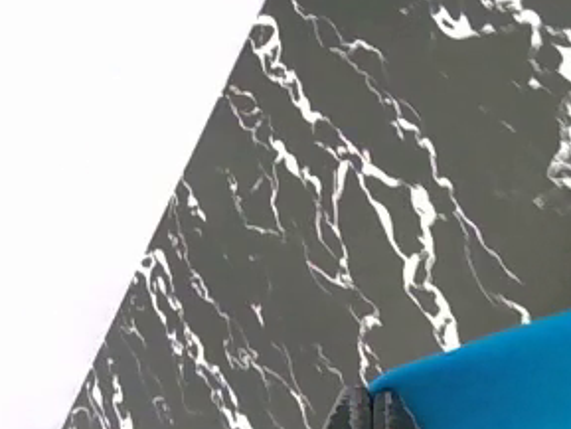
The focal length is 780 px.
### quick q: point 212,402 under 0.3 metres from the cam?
No

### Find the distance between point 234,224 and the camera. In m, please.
It's roughly 0.53 metres from the lens.

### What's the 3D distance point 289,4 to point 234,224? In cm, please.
14 centimetres or so.

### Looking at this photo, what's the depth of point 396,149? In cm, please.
That's 41 centimetres.

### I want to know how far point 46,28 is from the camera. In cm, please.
Approximately 45 centimetres.

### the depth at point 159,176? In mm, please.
Somewhere near 578 millimetres.

